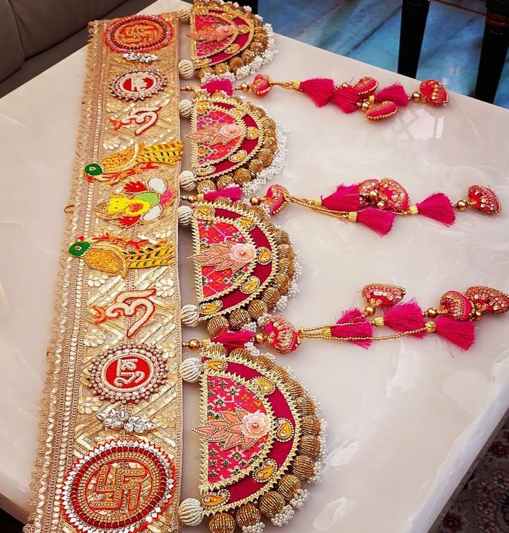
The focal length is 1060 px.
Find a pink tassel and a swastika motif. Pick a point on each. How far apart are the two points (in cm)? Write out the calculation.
Pink tassel: pixel (456, 331), depth ≈ 86.9 cm
Swastika motif: pixel (138, 34), depth ≈ 118.5 cm
Offset across the image ≈ 42.9 cm
Depth offset = 118.5 - 86.9 = 31.6 cm
Distance = sqrt(offset across the image^2 + depth offset^2) = sqrt(42.9^2 + 31.6^2) = 53.3 cm
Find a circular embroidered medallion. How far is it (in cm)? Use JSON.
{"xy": [128, 372], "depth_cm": 85.4}
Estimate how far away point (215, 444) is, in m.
0.810
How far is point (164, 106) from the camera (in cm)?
109.2
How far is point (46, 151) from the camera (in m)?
1.058
